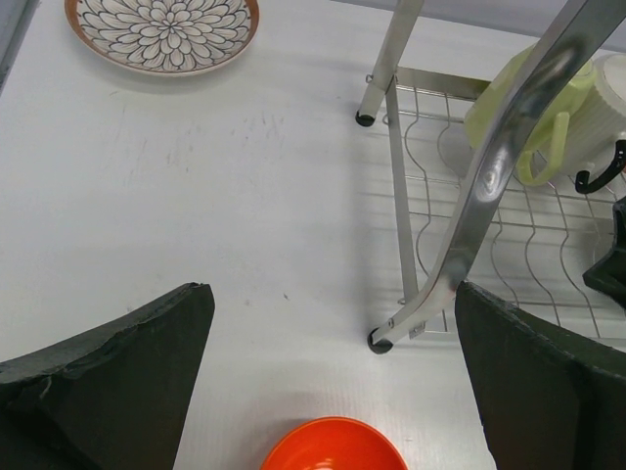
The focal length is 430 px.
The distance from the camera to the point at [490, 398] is 11.1cm.
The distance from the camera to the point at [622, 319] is 43.6cm.
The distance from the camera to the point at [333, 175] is 46.3cm.
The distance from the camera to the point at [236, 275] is 39.7cm.
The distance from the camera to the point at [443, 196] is 47.3cm.
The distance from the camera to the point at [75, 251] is 38.6cm.
